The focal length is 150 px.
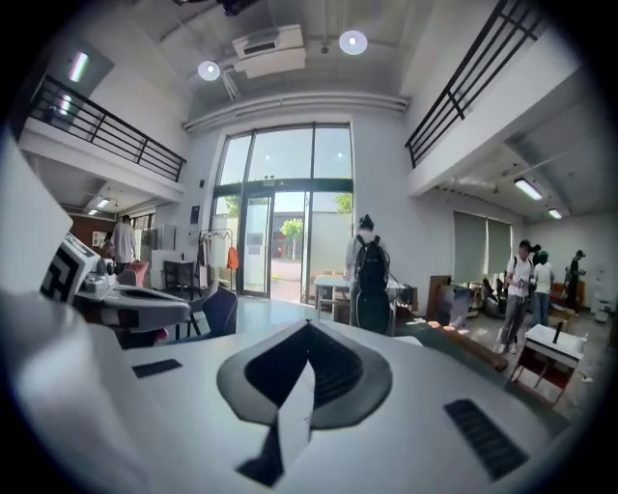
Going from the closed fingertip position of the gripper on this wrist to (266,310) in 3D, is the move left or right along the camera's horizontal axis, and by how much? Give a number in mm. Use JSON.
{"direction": "left", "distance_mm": 899}

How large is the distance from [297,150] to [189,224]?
3344mm

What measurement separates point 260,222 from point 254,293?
1707 mm

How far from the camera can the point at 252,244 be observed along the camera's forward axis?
3.312 metres

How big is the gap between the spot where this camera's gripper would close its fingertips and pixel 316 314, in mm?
2846

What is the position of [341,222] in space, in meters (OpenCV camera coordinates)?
(0.657, -0.596, 3.186)

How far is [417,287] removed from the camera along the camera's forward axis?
2.686 m

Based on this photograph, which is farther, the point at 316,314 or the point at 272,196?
the point at 272,196

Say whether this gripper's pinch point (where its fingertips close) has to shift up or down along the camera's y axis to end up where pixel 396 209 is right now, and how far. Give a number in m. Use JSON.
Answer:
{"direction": "up", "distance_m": 0.879}

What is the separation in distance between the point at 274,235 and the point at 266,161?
195.4 cm

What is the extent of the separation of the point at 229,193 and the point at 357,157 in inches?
126.28

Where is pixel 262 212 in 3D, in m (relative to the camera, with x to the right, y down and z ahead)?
(-1.178, -0.863, 3.305)

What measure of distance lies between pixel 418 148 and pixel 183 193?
19.286ft

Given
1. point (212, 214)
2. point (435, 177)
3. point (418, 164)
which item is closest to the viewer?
point (435, 177)

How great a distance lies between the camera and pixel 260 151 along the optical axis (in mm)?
3339

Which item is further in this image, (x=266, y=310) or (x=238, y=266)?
(x=238, y=266)

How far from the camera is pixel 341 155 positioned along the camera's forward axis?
315.8cm

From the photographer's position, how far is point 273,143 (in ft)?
10.870

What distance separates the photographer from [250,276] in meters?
3.309

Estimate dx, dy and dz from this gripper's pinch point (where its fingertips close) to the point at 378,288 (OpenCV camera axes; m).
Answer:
(0.648, 0.325, 1.213)

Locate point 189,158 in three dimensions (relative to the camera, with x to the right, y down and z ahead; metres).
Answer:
(-3.618, -2.685, 3.157)

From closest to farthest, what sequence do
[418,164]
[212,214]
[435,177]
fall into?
[435,177] < [418,164] < [212,214]

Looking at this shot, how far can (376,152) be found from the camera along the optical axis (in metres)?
2.811

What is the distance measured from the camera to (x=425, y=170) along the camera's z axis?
206.0 centimetres

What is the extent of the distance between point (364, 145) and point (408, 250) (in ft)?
8.410

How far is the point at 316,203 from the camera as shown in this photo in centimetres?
325.6

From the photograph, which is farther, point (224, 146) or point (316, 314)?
point (224, 146)
